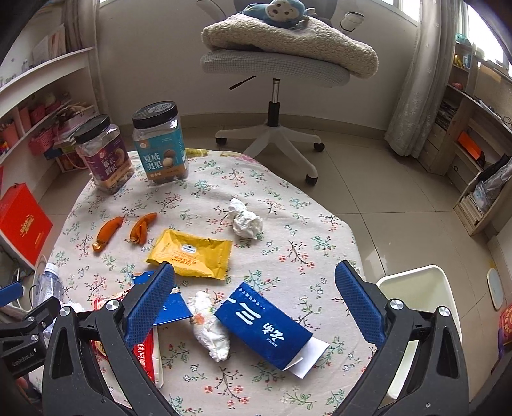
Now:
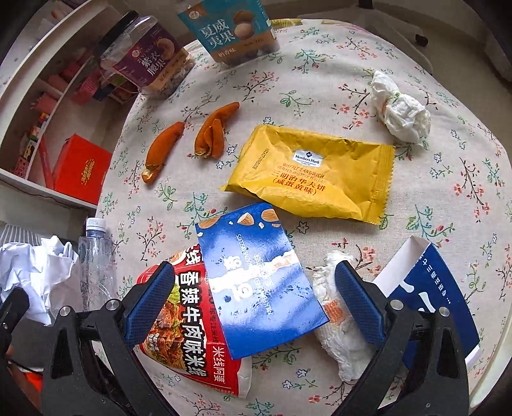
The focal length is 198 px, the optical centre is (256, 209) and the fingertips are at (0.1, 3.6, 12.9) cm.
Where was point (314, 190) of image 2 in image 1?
[190, 264]
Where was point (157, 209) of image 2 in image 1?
[101, 269]
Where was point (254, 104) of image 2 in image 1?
[165, 215]
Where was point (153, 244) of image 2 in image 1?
[97, 291]
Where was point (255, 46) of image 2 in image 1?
[173, 173]
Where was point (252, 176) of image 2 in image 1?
[160, 256]
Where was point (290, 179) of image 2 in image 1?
[178, 258]
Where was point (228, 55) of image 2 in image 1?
[156, 177]
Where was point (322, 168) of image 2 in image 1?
[195, 254]
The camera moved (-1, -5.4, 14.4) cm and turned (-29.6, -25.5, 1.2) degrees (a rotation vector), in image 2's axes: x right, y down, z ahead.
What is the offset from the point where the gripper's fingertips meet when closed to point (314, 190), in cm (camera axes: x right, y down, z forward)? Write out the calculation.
Same point in image 1: (190, 264)
Lens distortion: too large to triangulate
Depth ≈ 13.9 cm
Right of the camera = (x − centre x) × depth / focal length = (314 − 256) × 13.9 / 198 = 4.1 cm
Down from the camera = (y − centre y) × depth / focal length = (190 − 209) × 13.9 / 198 = -1.3 cm
From the fingertips = (right, down, depth) − fingertips = (4.1, -1.3, 13.9) − (0.1, 3.6, 12.9) = (4.0, -4.9, 1.0) cm
Between the fingers? no
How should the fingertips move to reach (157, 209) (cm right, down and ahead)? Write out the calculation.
Same point in image 1: (101, 269)
Lens distortion: too large to triangulate
Depth ≈ 20.7 cm
Right of the camera ≈ -11.4 cm
Down from the camera ≈ 0.0 cm
From the fingertips = (right, down, depth) − fingertips = (-11.4, 0.0, 20.7) − (0.1, 3.6, 12.9) = (-11.5, -3.6, 7.8) cm
Between the fingers? no
